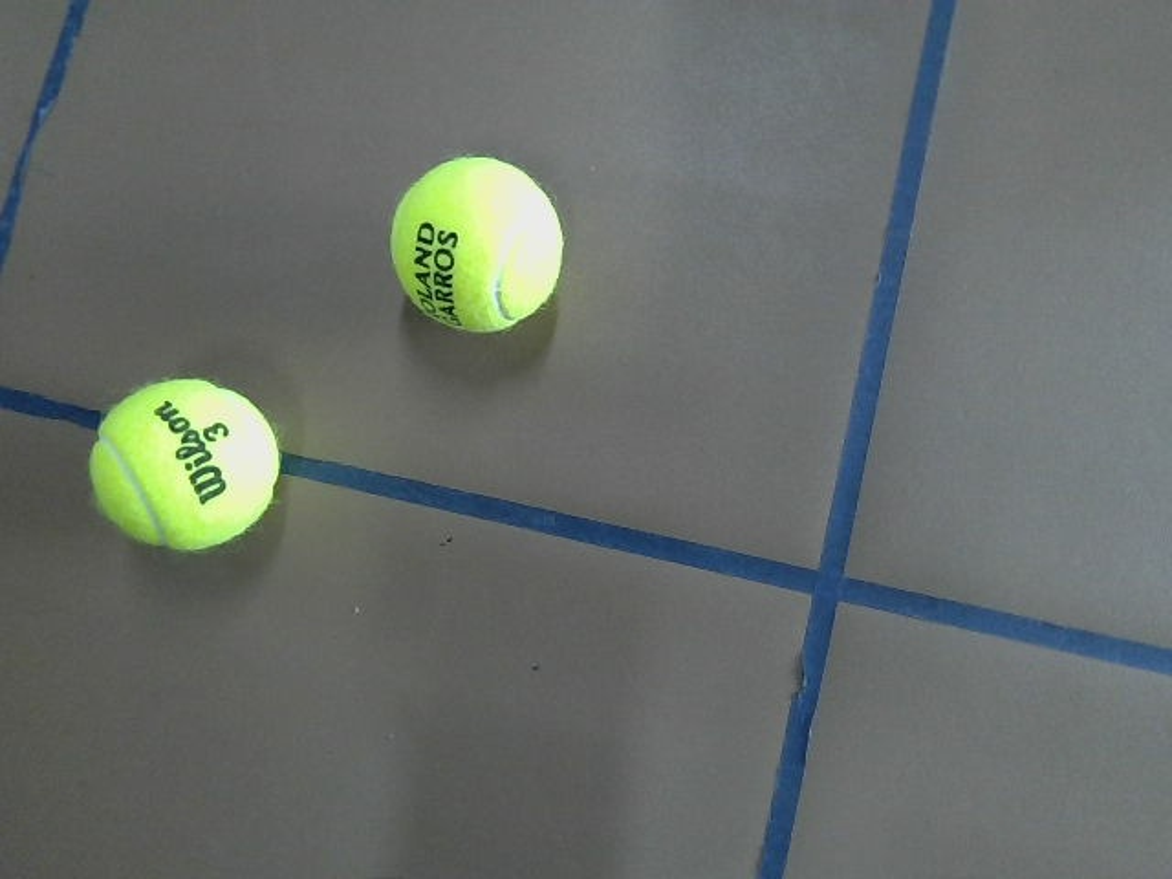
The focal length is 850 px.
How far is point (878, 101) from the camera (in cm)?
36.9
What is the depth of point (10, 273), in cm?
39.4
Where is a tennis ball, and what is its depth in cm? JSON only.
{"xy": [473, 227], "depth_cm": 30.8}
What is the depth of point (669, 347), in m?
0.363
